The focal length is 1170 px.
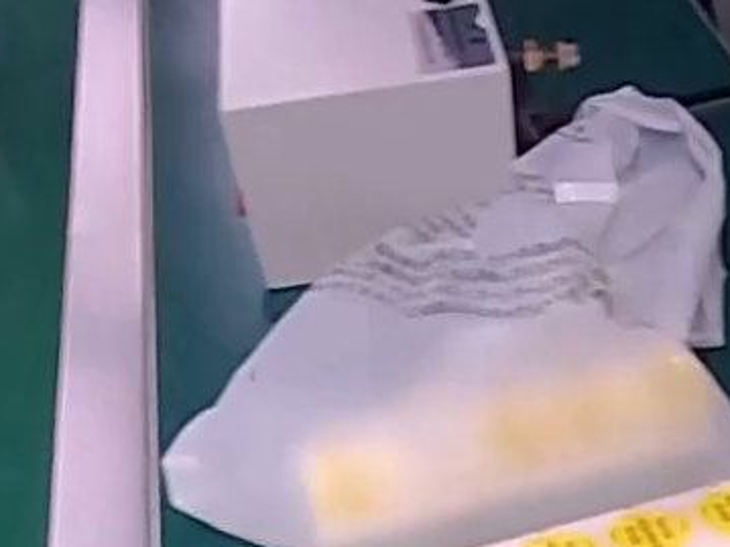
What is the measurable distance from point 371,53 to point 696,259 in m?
0.172

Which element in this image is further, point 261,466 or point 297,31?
point 297,31

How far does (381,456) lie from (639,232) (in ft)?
0.558

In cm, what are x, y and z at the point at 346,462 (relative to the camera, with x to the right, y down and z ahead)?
(-0.7, 7.2, 44.6)

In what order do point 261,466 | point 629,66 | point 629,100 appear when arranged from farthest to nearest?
point 629,66 > point 629,100 > point 261,466

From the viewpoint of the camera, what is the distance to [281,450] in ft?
1.473

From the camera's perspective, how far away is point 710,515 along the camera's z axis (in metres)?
0.375

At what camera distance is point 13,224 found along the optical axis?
0.789 m

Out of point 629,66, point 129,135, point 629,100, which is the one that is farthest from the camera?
point 629,66

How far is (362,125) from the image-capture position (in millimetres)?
527

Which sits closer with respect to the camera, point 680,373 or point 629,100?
point 680,373

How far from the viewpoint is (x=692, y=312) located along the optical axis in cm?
51.2

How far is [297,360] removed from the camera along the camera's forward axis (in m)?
0.481

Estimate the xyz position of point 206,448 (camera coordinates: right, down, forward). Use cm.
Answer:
(-6.0, 6.7, 45.1)

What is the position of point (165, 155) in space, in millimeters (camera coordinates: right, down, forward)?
(-157, -93, 972)

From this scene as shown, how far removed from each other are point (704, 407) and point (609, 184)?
0.407 ft

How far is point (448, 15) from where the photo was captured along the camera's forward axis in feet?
1.805

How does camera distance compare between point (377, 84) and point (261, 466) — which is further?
point (377, 84)

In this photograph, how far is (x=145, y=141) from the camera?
2.199 ft

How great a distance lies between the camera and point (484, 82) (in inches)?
20.23

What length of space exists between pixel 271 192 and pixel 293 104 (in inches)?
1.96

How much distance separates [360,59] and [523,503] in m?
0.207
